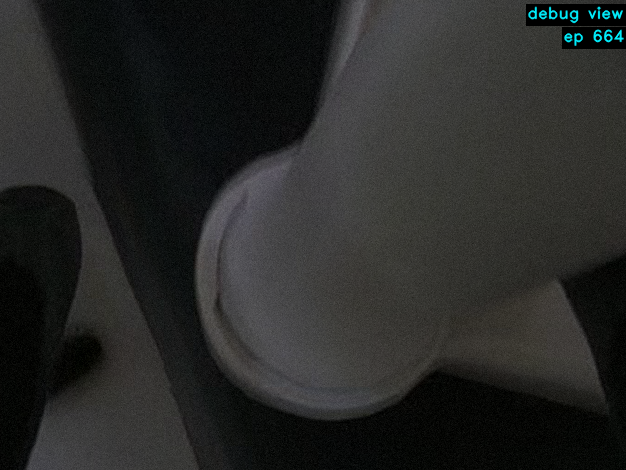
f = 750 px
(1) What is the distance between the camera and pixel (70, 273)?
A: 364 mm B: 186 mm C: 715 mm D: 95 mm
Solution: D
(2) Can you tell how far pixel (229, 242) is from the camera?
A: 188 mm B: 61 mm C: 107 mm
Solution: C
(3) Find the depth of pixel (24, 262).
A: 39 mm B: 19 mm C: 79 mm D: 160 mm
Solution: C
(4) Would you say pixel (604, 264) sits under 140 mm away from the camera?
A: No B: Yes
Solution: B
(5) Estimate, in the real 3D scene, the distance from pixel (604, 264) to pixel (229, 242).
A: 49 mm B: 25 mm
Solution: A
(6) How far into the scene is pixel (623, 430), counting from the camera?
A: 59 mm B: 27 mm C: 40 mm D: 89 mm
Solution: D
